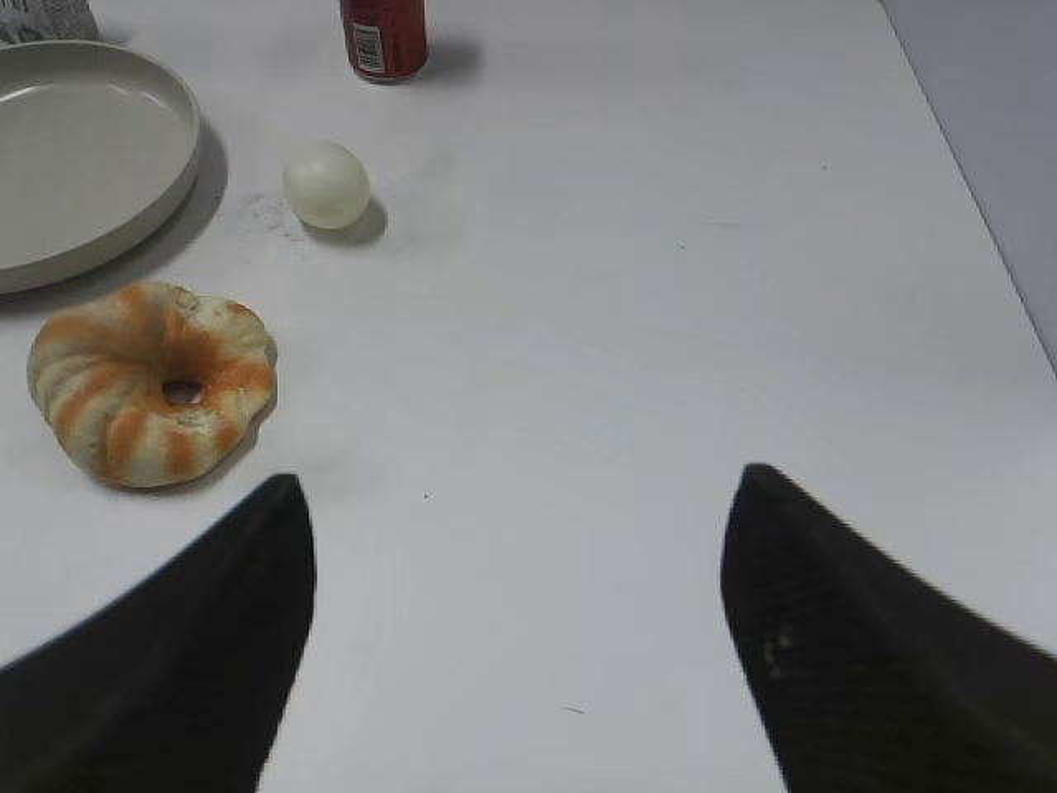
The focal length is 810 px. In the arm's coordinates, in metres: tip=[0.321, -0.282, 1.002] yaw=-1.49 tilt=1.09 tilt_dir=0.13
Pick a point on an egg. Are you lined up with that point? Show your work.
Egg: at (326, 184)
Where the gripper would land if lowered straight down: below the image
Error right in the image ≈ -0.118 m
Error up in the image ≈ 0.299 m
Image right, in the arm's axes = (cos(yaw), sin(yaw)) = (cos(-1.49), sin(-1.49)) = (0.081, -0.997)
Image up, in the arm's axes = (-sin(yaw), cos(yaw)) = (0.997, 0.081)
Move = error right × image right + error up × image up = -0.118 × (0.081, -0.997) + 0.299 × (0.997, 0.081) = (0.289, 0.142) m
Target = tip + move = (0.321, -0.282) + (0.289, 0.142) = (0.610, -0.140) m
Distance to move = √(0.289² + 0.142²) = 0.322 m
Lined up (within 0.02 m)? 0.322 ≥ 0.02, so no
